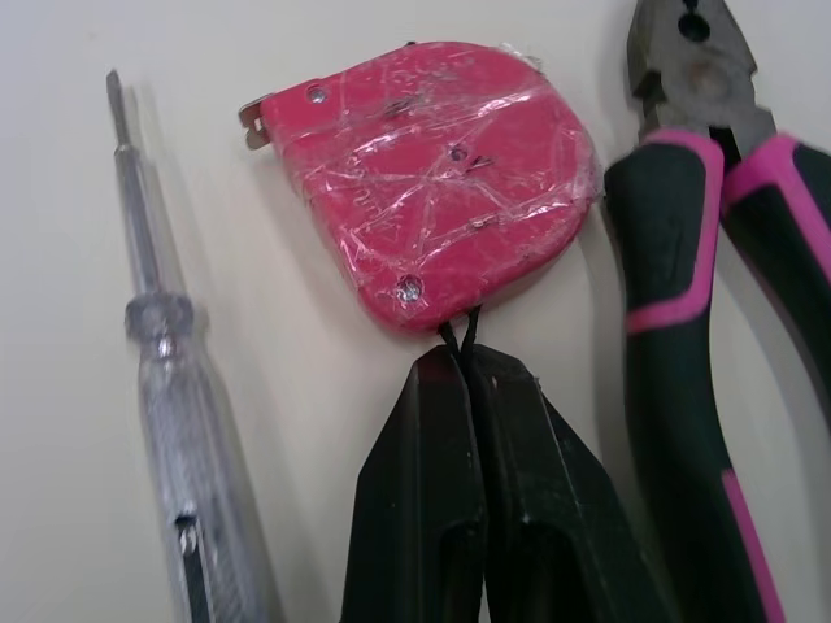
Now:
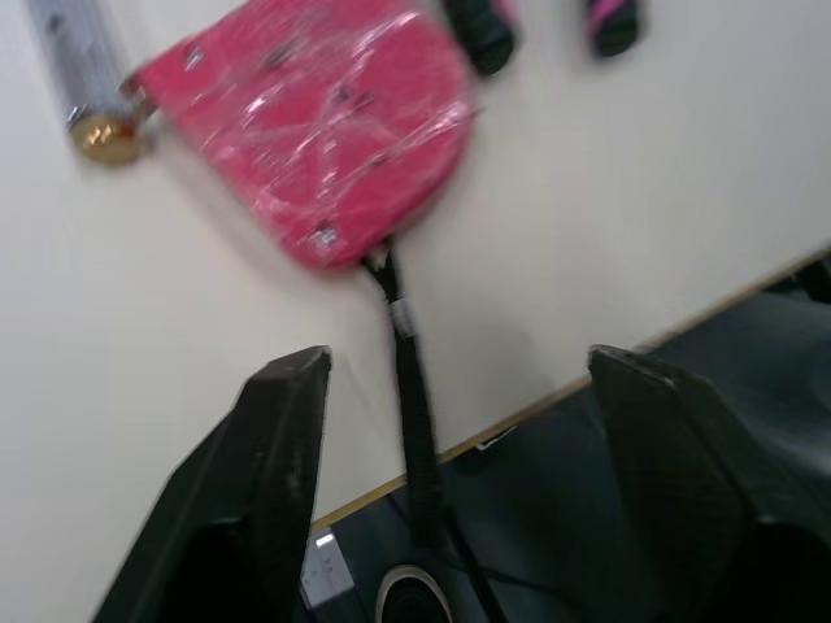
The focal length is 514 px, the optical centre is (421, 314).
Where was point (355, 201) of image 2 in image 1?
moved
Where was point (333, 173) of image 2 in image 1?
moved
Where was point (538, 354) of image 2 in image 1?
out of view
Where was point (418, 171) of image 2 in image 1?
moved
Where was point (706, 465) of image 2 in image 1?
on the gripper
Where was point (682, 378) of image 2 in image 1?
on the gripper
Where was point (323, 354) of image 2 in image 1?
on the gripper
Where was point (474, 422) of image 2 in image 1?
out of view
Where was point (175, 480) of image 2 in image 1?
on the gripper
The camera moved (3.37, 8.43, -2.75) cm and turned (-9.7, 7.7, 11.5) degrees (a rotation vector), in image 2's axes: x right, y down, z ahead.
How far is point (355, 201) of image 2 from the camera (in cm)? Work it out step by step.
Same point in image 1: it moved, so can't triangulate
Depth ≈ 11.0 cm
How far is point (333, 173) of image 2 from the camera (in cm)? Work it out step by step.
Same point in image 1: it moved, so can't triangulate
Depth ≈ 11.1 cm
